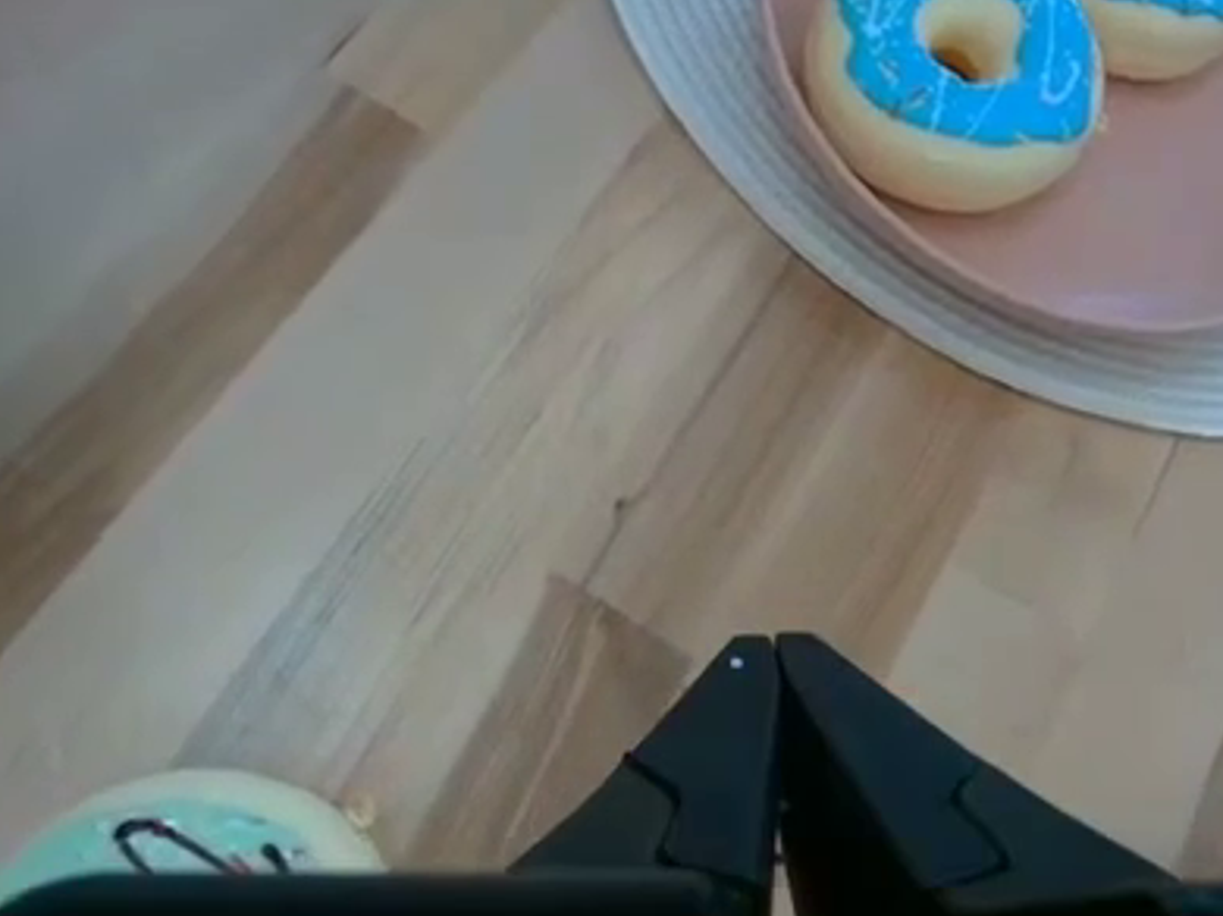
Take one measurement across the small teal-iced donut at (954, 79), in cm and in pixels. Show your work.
Real span ≈ 8.1 cm
Edges: (804, 75), (1099, 75)
Span in pixels = 1099 − 804 = 295 px
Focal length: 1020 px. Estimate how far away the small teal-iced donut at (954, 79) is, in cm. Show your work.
Distance from the camera = focal length × real span / span in pixels = 1020 × 8.1 / 295 = 28.0 cm
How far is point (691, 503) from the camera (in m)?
0.258
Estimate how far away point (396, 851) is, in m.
0.221
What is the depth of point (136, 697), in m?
0.220
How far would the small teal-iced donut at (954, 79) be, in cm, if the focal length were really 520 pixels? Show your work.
Distance from the camera = focal length × real span / span in pixels = 520 × 8.1 / 295 = 14.3 cm
